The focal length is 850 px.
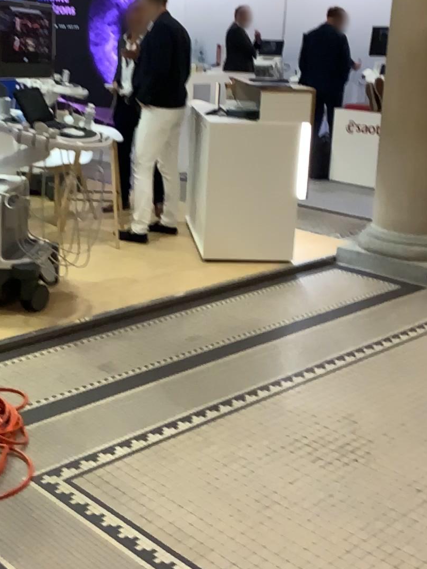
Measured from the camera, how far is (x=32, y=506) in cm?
275

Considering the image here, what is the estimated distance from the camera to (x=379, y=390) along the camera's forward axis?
3.79m

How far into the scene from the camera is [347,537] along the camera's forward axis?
106 inches

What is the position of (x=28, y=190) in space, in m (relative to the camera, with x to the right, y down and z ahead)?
(-1.01, -0.51, 4.57)

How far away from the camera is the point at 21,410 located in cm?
338

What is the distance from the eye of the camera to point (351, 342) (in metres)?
4.33

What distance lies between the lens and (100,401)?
353 cm

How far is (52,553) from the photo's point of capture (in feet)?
8.28

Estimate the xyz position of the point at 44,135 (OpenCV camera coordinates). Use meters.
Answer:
(-0.90, -0.80, 4.48)

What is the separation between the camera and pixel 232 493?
9.52 feet

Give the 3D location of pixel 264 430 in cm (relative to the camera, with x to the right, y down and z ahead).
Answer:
(19, 56, 337)

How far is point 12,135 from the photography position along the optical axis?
4333 mm
